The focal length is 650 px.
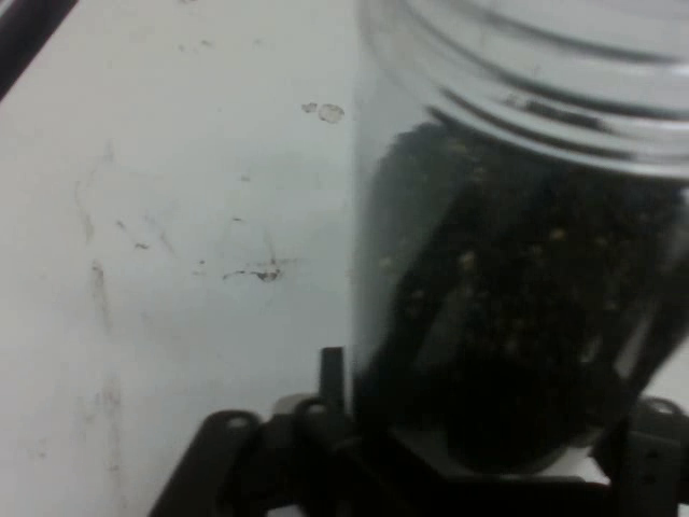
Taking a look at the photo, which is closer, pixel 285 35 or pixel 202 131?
pixel 202 131

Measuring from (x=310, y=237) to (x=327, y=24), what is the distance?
0.14 m

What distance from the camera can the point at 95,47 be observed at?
0.34 meters

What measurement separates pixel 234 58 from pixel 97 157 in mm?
88

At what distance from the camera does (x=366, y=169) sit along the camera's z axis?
0.28 m

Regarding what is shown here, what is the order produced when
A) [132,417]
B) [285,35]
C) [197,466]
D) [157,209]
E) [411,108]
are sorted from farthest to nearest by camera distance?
[285,35] > [411,108] > [157,209] > [132,417] > [197,466]

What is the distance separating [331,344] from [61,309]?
10.1 cm

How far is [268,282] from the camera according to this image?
0.822 feet

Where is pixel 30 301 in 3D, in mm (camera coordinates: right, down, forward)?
(-118, 16, 246)

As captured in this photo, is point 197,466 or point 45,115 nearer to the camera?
point 197,466

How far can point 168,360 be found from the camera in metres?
0.23

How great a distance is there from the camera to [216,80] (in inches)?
12.69

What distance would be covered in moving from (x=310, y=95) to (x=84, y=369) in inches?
6.45

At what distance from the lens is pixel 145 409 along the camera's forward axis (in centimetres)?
22.0

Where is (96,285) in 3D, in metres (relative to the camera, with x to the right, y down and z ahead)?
(-0.095, 0.011, 0.250)

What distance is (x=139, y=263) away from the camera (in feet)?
0.84

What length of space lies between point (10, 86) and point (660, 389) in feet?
1.04

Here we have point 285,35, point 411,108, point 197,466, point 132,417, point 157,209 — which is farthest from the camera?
point 285,35

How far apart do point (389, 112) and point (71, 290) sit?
157 mm

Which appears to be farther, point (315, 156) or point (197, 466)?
point (315, 156)

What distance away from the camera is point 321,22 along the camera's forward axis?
0.35 meters

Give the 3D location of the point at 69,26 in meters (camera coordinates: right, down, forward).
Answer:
(-0.146, -0.123, 0.349)

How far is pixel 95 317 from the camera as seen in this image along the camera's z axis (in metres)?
0.24
